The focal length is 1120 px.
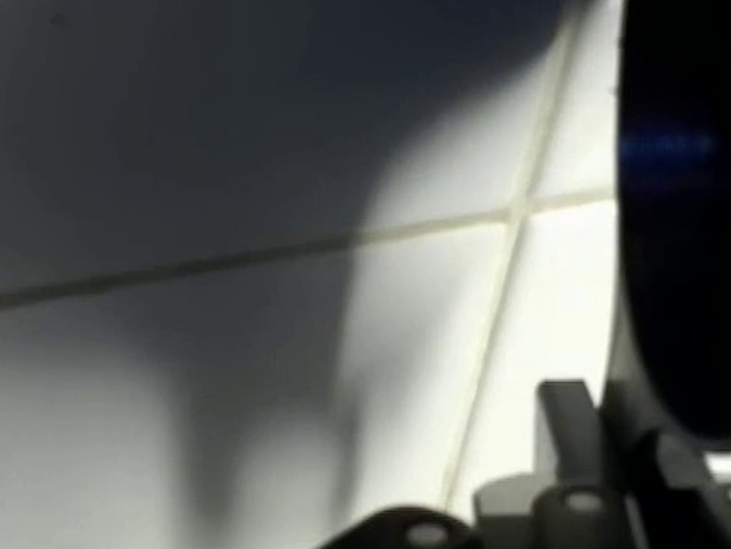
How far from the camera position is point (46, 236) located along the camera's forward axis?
13.5 cm

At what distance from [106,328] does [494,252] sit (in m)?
0.060

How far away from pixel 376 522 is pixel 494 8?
65mm

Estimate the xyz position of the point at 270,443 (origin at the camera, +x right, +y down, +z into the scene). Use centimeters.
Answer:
(-1.5, 2.7, 18.0)

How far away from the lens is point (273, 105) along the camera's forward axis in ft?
0.447

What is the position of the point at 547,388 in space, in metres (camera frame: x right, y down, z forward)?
(0.027, 0.017, 0.164)

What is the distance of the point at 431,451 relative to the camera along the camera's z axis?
0.662 ft

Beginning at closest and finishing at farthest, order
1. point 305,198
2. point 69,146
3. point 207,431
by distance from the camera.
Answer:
point 69,146
point 305,198
point 207,431

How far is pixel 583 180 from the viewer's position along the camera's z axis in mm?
170

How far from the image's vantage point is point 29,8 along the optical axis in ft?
0.378

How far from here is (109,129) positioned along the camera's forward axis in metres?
0.129

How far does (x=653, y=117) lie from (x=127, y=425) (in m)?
0.085

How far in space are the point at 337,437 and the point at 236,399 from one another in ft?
0.080

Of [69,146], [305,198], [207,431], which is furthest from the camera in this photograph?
[207,431]

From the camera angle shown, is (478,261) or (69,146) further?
(478,261)

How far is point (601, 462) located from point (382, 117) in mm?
52

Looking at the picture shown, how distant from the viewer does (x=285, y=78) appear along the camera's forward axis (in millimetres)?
134

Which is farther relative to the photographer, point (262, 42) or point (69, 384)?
point (69, 384)

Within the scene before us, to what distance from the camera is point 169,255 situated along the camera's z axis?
0.145 m

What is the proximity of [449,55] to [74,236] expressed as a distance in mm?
52

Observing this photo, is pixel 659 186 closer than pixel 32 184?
No

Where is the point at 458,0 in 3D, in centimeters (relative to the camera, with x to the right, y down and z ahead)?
(1.1, -3.3, 13.8)

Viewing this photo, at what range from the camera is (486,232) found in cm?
16.8
